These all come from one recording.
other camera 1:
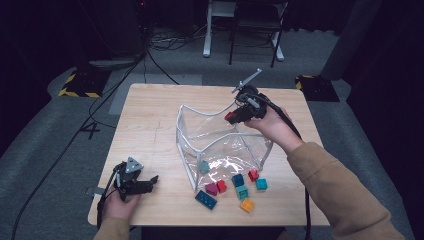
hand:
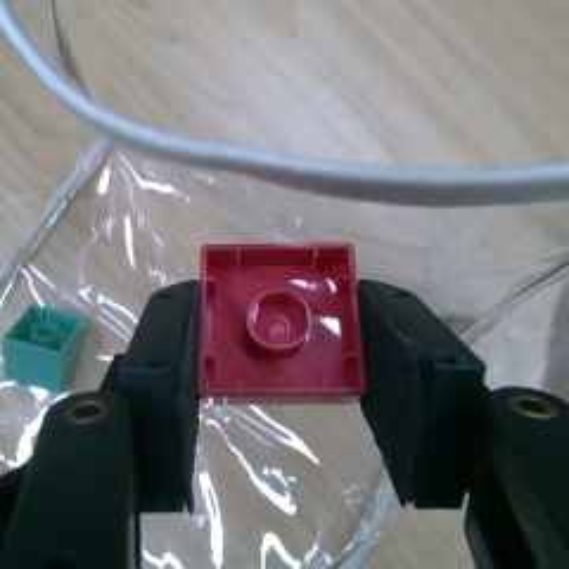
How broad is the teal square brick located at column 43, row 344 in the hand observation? About 3.6 cm.
